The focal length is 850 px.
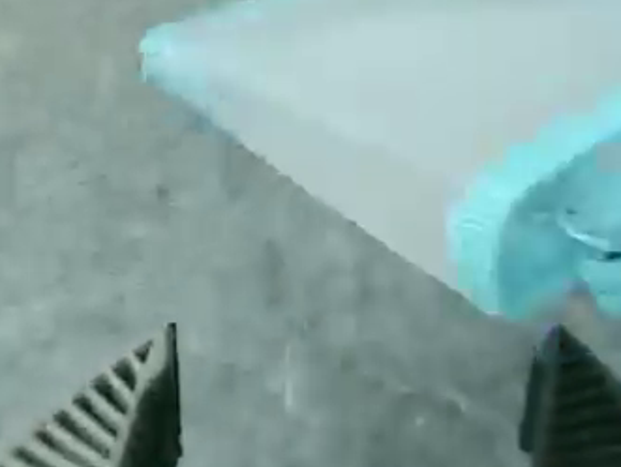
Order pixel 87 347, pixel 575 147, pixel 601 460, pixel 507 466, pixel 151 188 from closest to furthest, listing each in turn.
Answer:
pixel 601 460
pixel 575 147
pixel 507 466
pixel 87 347
pixel 151 188

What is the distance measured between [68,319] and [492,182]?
0.611 ft

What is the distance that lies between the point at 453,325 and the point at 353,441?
4.9 cm

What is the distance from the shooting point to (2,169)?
334 millimetres

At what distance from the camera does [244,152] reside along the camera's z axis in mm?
321

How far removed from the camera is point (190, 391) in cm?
27.1

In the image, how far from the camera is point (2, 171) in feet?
1.09

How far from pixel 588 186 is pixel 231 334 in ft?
0.51

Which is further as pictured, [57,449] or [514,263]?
[514,263]

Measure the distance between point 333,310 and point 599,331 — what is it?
81 mm

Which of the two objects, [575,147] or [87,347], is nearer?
[575,147]

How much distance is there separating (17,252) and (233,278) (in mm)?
85

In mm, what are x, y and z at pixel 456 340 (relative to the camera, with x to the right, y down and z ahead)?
(45, 33, 268)

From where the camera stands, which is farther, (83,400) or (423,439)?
(423,439)

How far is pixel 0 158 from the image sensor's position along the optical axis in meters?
0.34

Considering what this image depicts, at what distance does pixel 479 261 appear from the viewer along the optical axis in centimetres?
15.2

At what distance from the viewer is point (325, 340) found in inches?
10.78

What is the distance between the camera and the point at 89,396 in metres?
0.11

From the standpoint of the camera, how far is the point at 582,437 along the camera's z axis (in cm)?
10.3

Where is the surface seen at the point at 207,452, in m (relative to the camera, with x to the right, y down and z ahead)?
(-0.031, 0.067, 0.259)

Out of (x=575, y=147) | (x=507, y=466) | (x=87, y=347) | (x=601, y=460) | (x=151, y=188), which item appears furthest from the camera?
(x=151, y=188)

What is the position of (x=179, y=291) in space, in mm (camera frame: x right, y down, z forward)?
(-45, 20, 291)

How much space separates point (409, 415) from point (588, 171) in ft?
0.41
